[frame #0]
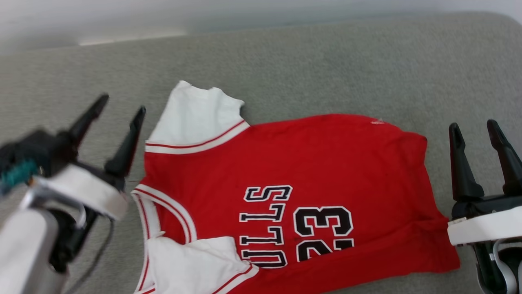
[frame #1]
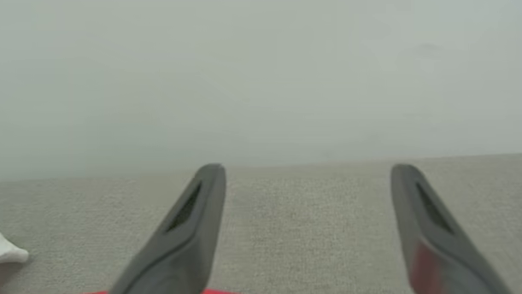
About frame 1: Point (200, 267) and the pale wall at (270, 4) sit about 51 centimetres from each other.
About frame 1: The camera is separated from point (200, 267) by 9 centimetres.
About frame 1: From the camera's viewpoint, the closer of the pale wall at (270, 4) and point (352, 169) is point (352, 169).
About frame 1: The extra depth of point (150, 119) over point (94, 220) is 25 centimetres.
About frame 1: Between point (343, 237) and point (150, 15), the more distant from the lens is point (150, 15).
